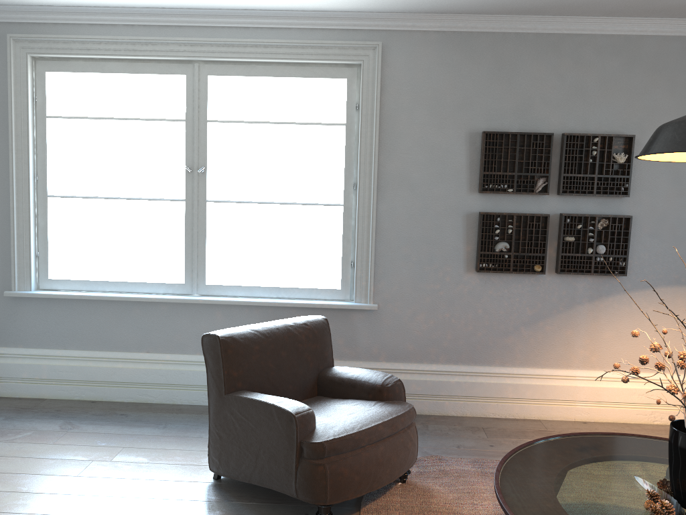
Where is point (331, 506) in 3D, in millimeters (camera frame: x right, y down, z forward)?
(-54, 1235, 2904)

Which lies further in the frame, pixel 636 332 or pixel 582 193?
pixel 582 193

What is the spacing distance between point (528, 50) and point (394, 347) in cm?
223

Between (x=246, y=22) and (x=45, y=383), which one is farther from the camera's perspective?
(x=45, y=383)

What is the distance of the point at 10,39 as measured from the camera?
4.09 metres

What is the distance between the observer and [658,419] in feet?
13.6

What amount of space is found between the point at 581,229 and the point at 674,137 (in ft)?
7.49

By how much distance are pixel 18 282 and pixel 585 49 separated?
4.26m

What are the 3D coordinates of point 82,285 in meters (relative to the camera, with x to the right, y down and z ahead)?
(-1.89, 0.23, 4.30)

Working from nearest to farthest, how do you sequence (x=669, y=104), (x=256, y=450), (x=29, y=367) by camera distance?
(x=256, y=450)
(x=669, y=104)
(x=29, y=367)

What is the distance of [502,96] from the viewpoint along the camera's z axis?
4.03 meters

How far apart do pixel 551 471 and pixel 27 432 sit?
3110 millimetres

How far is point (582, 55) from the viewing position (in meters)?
3.99

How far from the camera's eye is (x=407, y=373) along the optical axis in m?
4.21

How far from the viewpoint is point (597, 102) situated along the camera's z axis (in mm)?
4015

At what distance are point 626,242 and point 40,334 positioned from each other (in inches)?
165

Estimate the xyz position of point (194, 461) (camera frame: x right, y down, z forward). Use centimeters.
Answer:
(-84, 117, 336)

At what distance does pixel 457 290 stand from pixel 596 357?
42.8 inches

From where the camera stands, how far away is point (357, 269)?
4161mm

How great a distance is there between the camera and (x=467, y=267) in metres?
4.15

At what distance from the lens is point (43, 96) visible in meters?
4.19

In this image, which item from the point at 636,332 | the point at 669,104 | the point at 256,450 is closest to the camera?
the point at 636,332
